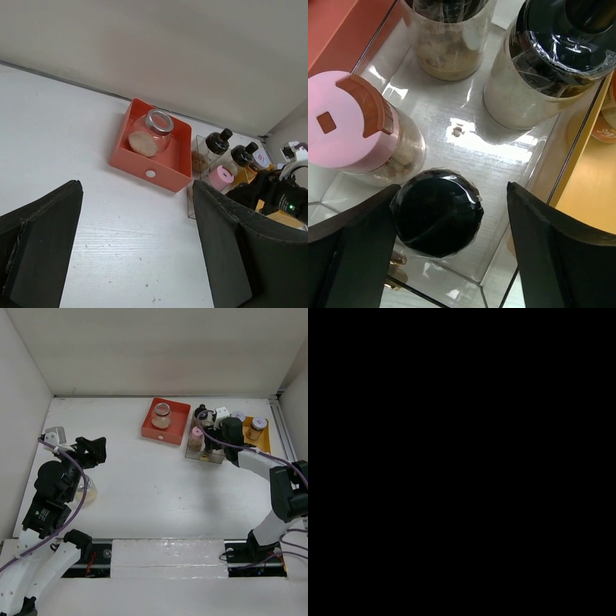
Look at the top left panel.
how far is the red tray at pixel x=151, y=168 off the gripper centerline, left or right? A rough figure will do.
2 cm right.
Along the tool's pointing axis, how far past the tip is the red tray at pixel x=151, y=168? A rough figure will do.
25 cm.
